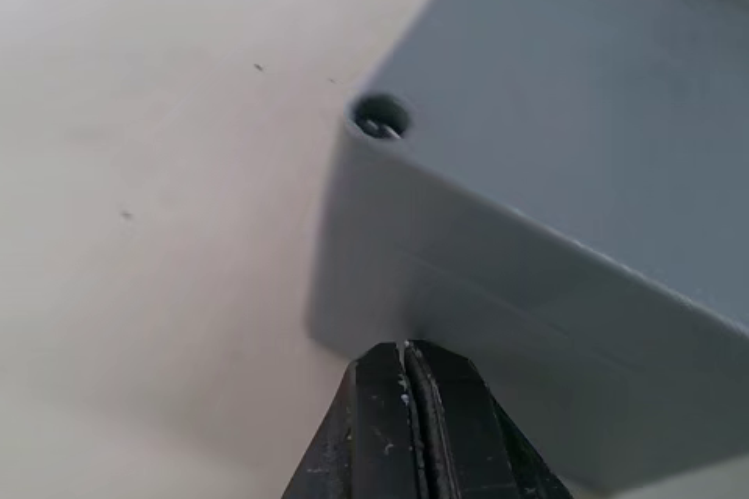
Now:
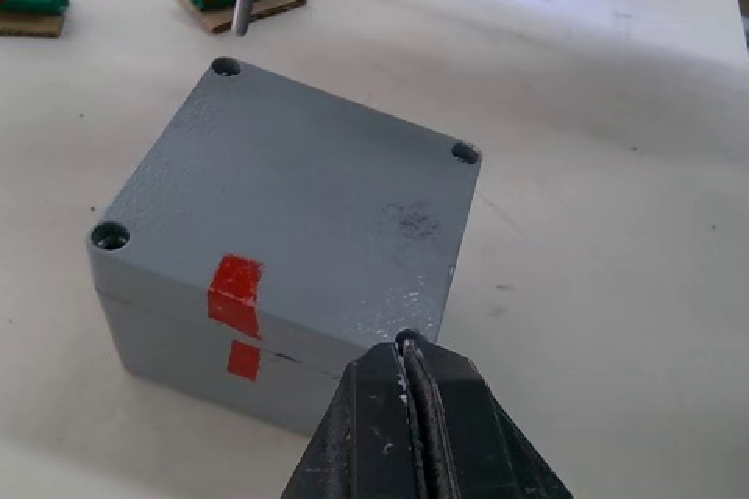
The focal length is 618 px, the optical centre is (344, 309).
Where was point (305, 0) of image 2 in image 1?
out of view
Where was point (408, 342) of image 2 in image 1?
on the gripper
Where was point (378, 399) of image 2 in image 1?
on the gripper
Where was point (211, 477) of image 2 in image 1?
hidden
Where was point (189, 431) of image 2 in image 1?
hidden
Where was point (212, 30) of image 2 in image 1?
out of view
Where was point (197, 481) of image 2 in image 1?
hidden
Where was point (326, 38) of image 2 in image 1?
out of view
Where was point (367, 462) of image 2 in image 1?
on the gripper
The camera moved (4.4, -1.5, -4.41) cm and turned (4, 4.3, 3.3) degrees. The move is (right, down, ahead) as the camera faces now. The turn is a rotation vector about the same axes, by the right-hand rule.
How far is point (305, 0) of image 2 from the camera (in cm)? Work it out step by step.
Same point in image 1: out of view, so can't triangulate
Depth by eye ≈ 27.9 cm
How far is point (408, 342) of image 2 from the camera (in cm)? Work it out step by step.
Same point in image 1: it moves with the camera, so can't triangulate
Depth by eye ≈ 9.4 cm
